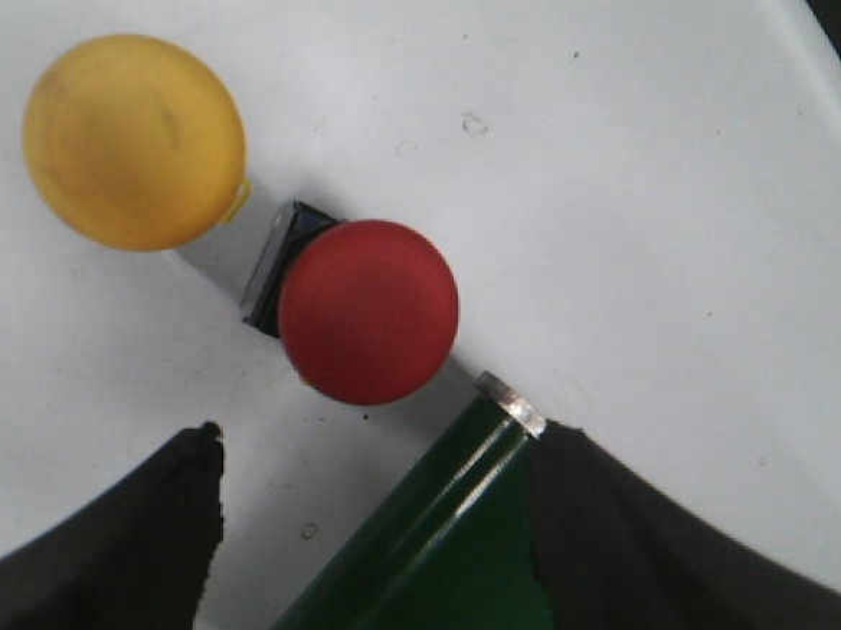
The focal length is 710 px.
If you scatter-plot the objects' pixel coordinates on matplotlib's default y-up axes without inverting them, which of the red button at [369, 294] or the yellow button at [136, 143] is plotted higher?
The red button.
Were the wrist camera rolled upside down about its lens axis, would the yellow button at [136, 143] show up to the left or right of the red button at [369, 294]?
Right.
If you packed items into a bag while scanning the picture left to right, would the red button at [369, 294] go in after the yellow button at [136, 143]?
Yes.
